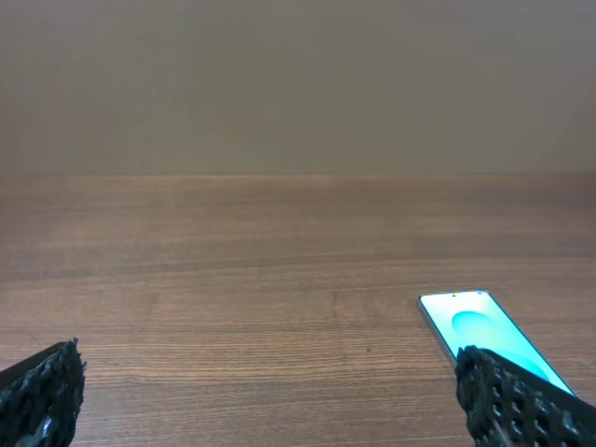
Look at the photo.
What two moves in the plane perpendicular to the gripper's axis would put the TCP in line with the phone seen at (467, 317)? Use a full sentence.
In the tool frame, pointing the fingers straight at the phone seen at (467, 317) calls for a shift of 164 millimetres to the right and 153 millimetres down.

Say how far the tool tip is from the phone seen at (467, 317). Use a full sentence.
The gap from the gripper tips to the phone seen at (467, 317) is around 305 millimetres.

